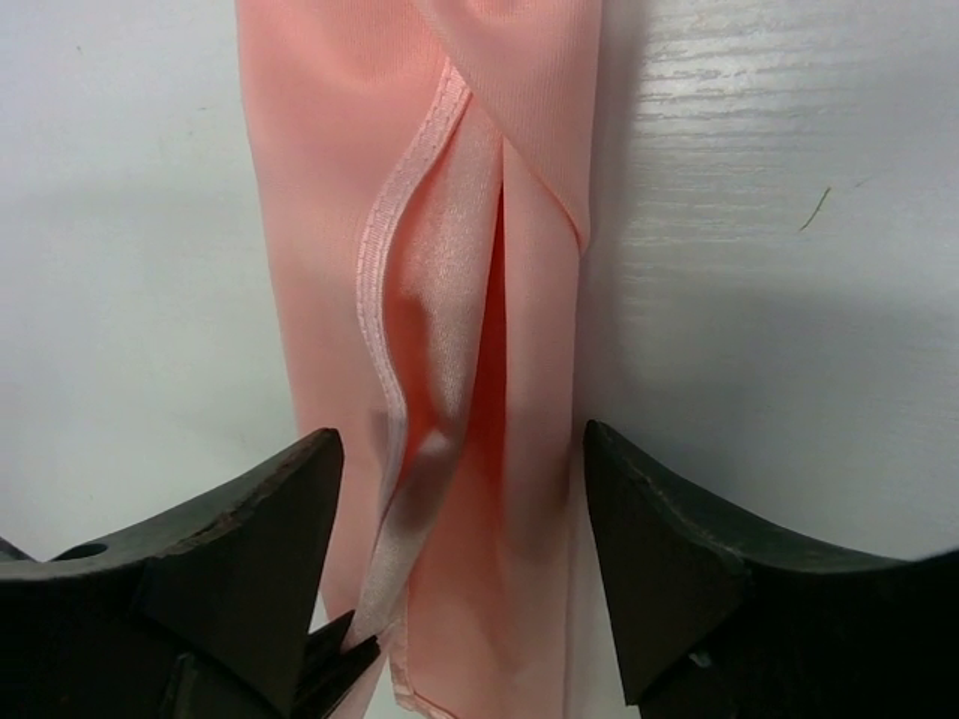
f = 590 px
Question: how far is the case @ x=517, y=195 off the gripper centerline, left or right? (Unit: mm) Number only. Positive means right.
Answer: 13

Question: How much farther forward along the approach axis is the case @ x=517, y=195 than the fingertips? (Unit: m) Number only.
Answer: 0.030

